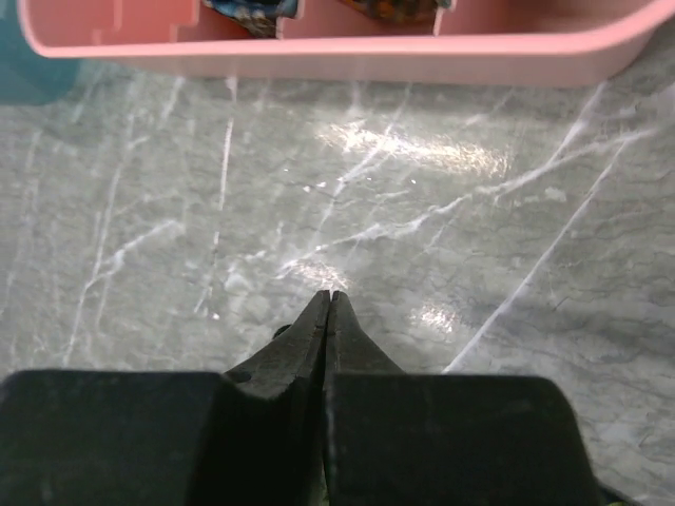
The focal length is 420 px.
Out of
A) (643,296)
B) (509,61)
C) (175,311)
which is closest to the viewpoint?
(509,61)

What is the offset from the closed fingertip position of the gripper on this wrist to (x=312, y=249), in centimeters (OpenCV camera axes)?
(-1.4, -1.9, 9.9)

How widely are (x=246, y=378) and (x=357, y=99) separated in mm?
183

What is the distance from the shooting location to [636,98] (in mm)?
161

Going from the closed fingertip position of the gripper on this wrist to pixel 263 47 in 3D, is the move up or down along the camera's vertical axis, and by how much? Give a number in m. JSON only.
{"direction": "up", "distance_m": 0.091}

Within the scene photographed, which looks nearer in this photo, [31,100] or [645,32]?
[645,32]

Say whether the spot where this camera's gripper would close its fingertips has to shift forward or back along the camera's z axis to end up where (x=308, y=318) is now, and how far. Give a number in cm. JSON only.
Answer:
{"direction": "back", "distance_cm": 3.5}

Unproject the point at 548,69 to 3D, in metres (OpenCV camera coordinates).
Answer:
(0.063, -0.056, 0.127)

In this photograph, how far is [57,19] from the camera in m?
0.231

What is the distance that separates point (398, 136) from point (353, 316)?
0.409 feet

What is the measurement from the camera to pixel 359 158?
226 mm

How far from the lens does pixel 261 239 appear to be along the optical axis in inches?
10.57

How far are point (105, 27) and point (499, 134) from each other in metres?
0.225

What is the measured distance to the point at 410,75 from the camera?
0.571 ft

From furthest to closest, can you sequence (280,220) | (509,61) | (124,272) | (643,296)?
(124,272)
(280,220)
(643,296)
(509,61)

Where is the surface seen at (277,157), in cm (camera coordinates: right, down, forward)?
(-4.1, -5.7, 25.4)

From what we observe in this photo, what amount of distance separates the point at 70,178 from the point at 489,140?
0.373 metres

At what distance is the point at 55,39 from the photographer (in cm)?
22.7

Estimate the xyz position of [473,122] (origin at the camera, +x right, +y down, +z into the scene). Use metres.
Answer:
(0.060, -0.060, 0.194)

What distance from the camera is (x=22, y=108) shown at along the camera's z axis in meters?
0.410

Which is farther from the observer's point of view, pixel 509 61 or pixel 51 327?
pixel 51 327

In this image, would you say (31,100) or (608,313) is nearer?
(608,313)

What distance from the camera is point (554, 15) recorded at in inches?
6.68

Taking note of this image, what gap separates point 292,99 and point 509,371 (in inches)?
7.45

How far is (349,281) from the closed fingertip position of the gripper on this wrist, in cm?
8.9

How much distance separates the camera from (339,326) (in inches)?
4.22

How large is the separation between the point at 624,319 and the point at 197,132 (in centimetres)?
27.2
